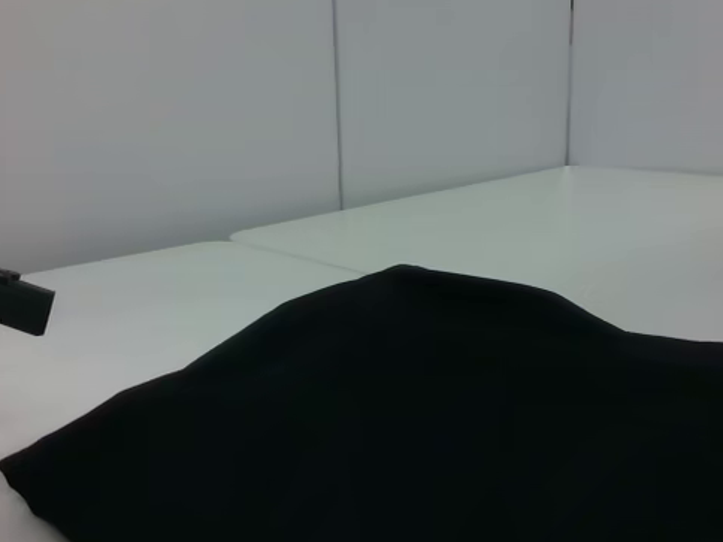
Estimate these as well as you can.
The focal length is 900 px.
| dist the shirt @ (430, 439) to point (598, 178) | 0.82 m |
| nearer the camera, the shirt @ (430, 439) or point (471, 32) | the shirt @ (430, 439) |
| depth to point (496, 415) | 0.44 m |
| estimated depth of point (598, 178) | 1.17 m |
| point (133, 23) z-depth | 0.85 m |
